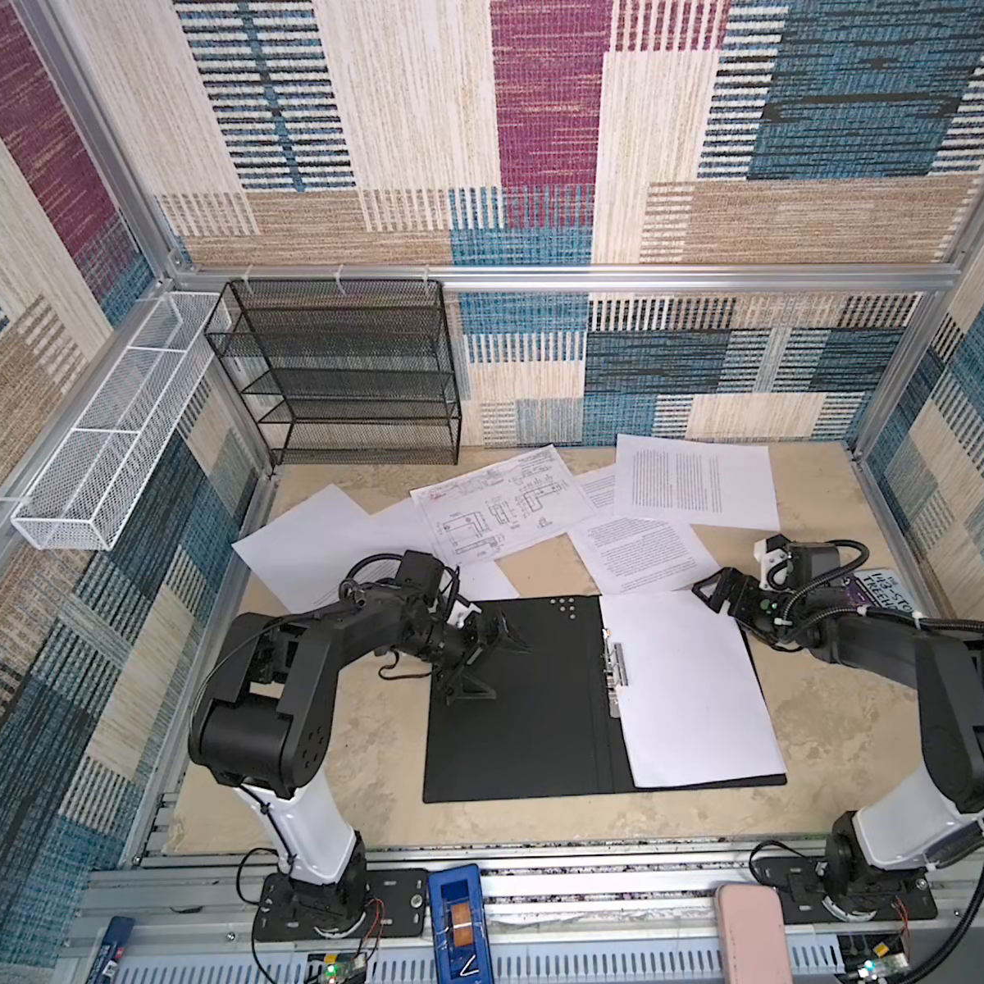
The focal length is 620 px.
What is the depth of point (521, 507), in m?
1.141
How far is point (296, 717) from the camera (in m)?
0.486
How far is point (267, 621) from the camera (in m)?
0.525
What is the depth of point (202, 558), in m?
1.048
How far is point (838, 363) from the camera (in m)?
1.135
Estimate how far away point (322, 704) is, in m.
0.509
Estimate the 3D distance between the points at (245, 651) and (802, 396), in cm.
106.2
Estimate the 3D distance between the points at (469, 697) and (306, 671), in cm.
41.9
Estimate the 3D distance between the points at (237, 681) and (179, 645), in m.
0.574
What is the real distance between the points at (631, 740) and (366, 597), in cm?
43.1
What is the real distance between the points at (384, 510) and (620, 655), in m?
0.512
